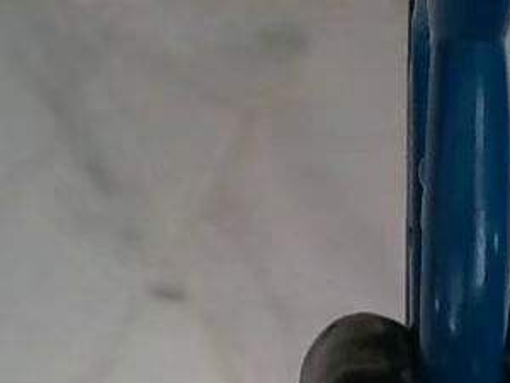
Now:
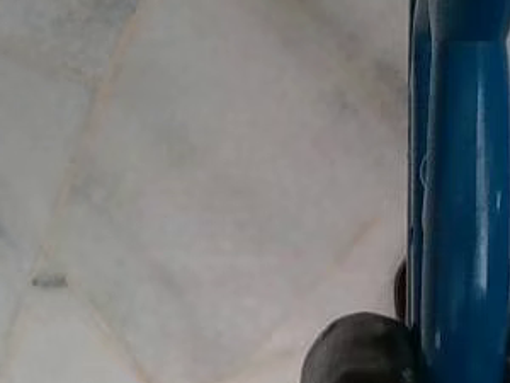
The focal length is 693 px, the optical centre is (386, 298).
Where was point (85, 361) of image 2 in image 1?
[187, 377]
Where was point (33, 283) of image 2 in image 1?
[151, 293]
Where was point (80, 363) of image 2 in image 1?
[182, 378]
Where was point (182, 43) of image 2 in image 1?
[341, 88]
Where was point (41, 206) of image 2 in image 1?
[175, 220]
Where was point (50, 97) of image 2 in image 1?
[205, 118]
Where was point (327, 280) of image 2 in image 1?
hidden
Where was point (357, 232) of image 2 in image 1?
hidden
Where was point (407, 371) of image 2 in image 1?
on the gripper
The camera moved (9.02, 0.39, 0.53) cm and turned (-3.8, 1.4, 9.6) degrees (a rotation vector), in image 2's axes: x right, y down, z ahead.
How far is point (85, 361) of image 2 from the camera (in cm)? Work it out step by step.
Same point in image 1: (187, 377)
Lens distortion: small
With the camera's turn undone = (187, 377) rotated by (3.8, -1.4, -9.6) degrees = (182, 365)
Shift in x = 182 - 85 = 97 px
Pixels from centre = 182 - 386 = -204 px
Depth = (focal length · move right - pixels from centre · move ahead) / shift = (693 · 9.02 - (-204) · 0.53) / 97 = (6250.86 - (-108.12)) / 97 = 6358.98 / 97 = 65.6 cm
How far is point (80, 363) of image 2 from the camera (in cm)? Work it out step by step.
Same point in image 1: (182, 378)
Lens distortion: small
With the camera's turn undone = (182, 378) rotated by (3.8, -1.4, -9.6) degrees = (177, 367)
Shift in x = 177 - 80 = 97 px
Pixels from centre = 177 - 386 = -209 px
Depth = (focal length · move right - pixels from centre · move ahead) / shift = (693 · 9.02 - (-209) · 0.53) / 97 = (6250.86 - (-110.77)) / 97 = 6361.63 / 97 = 65.6 cm
